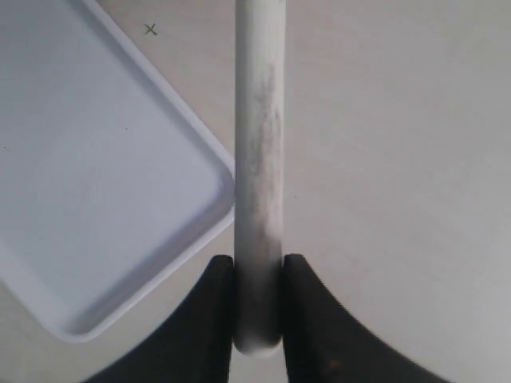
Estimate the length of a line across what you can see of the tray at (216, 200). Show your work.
Real span ≈ 19.9 cm
Opposite edges: (116, 25), (116, 317)
Apparent span = 317 - 25 = 292 px
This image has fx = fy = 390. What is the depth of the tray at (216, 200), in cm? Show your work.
Distance = focal length · real span / apparent span = 390 · 19.9 / 292 = 26.6 cm
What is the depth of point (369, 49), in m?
0.24
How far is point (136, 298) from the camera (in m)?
0.28
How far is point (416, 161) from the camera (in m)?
0.24
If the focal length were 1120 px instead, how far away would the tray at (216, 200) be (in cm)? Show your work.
Distance = focal length · real span / apparent span = 1120 · 19.9 / 292 = 76.3 cm
